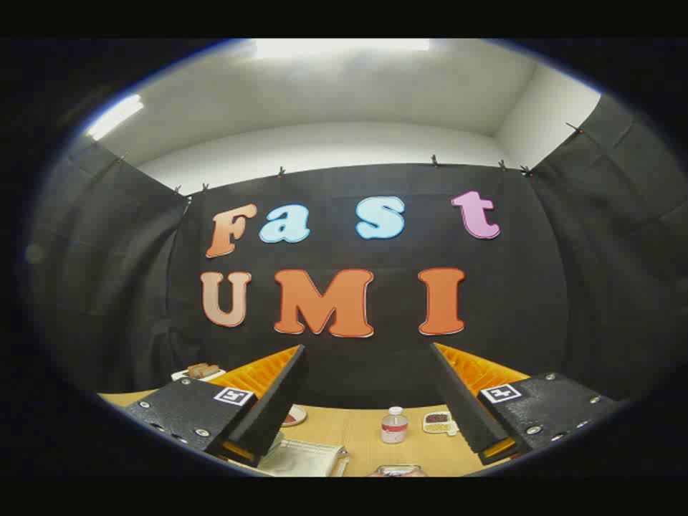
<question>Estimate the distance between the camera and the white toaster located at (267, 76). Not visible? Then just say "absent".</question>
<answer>absent</answer>
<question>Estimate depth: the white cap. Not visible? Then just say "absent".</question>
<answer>Approximately 15.7 in</answer>
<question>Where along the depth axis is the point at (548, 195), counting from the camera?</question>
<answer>Approximately 27.9 in</answer>
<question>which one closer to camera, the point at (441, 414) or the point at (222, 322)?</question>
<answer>The point at (441, 414)</answer>
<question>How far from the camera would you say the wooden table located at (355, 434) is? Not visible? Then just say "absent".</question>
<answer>Approximately 20.2 in</answer>
